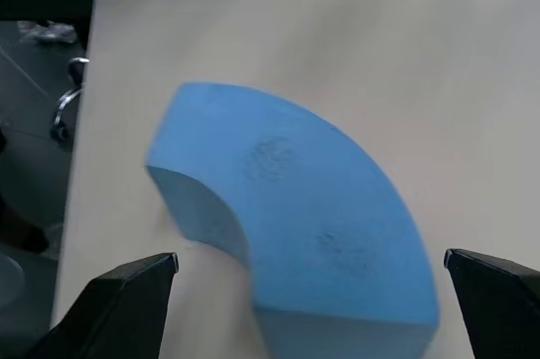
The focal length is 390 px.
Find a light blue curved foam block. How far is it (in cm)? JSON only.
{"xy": [303, 221], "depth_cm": 10.9}
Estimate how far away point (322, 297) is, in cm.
9.9
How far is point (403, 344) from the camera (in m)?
0.107
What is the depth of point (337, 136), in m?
0.125
